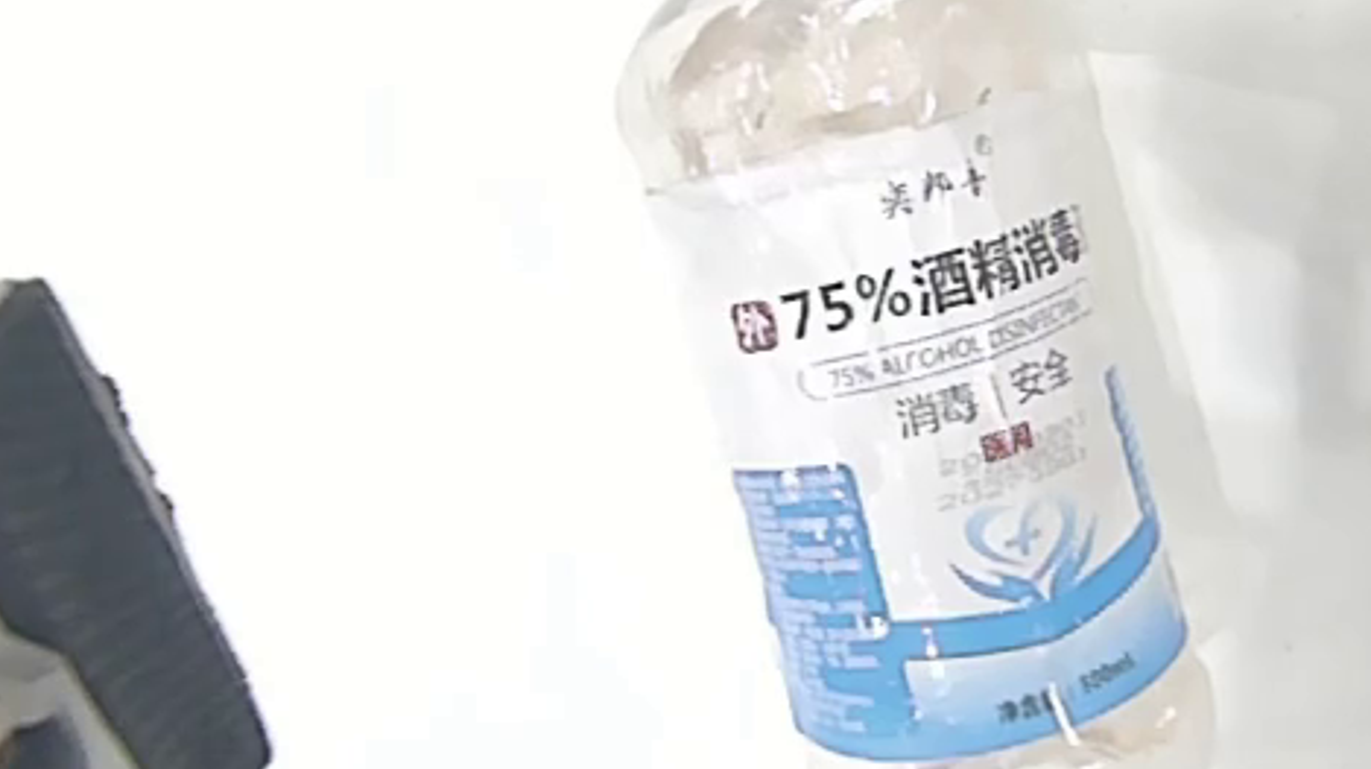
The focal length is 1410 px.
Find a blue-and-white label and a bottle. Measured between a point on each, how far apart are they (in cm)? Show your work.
Blue-and-white label: pixel (910, 314), depth ≈ 18.8 cm
Bottle: pixel (857, 121), depth ≈ 18.6 cm
Gap across the image ≈ 2.6 cm
Depth gap = 18.8 − 18.6 = 0.2 cm
Straight-line distance = √(gap across the image² + depth gap²) = √(2.6² + 0.2²) = 2.6 cm
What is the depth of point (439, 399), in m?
0.279
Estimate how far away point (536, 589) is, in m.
0.284
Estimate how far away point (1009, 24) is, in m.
0.198
